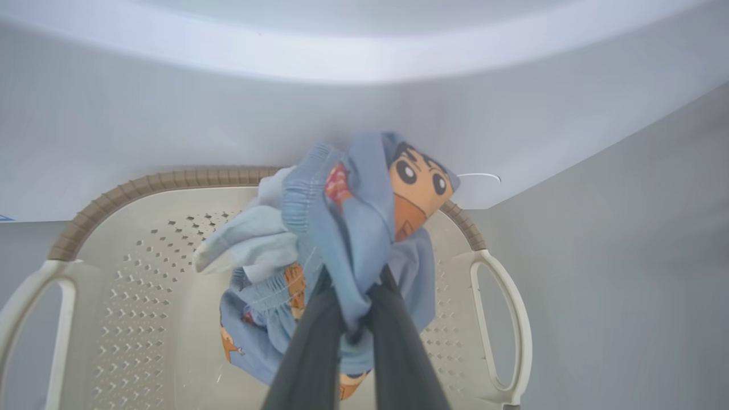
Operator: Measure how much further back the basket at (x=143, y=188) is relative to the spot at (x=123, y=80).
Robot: approx. 6.0 cm
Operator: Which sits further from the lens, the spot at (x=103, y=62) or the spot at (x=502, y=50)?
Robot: the spot at (x=502, y=50)
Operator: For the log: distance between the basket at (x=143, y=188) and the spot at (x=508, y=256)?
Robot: approx. 42.4 cm
